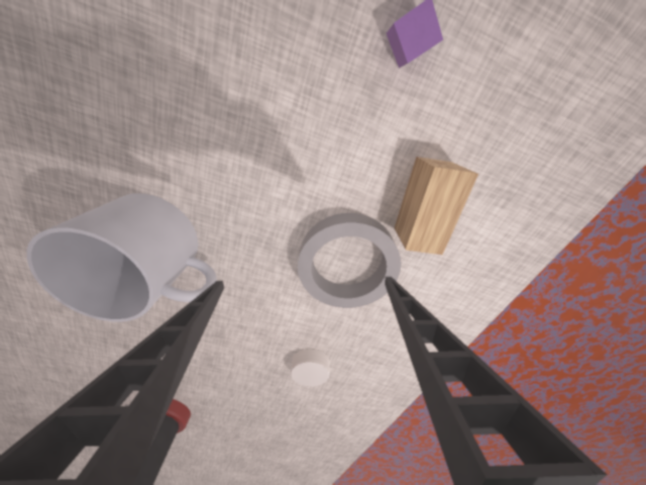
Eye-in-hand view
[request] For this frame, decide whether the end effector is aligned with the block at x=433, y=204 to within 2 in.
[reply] No.
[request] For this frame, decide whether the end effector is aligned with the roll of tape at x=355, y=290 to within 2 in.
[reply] No.
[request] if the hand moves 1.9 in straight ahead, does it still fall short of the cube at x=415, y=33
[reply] Yes.
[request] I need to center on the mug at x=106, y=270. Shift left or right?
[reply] Left, I think.
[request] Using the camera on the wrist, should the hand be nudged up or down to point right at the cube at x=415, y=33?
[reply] Needs to go up.
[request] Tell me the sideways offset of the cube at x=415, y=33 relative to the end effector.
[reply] Looks like 2.8 in right.
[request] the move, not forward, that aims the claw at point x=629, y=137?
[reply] It needs 10.6 in right and 2.8 in up.
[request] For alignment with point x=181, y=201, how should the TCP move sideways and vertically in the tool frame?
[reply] It needs 5.0 in left and 0.5 in up.
